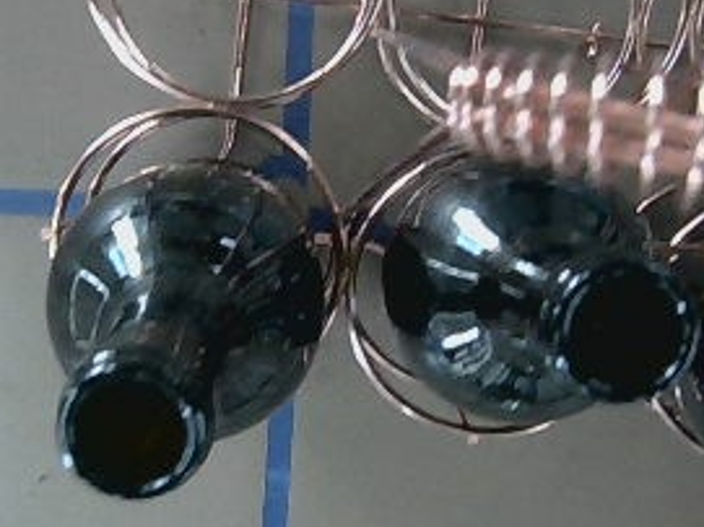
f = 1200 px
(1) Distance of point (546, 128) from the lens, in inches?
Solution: 5.6
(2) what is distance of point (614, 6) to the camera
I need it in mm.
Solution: 453
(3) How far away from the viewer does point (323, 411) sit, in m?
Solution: 0.471
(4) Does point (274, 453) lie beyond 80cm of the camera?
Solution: no
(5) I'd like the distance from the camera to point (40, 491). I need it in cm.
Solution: 47.2
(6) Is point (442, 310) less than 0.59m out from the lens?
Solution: yes
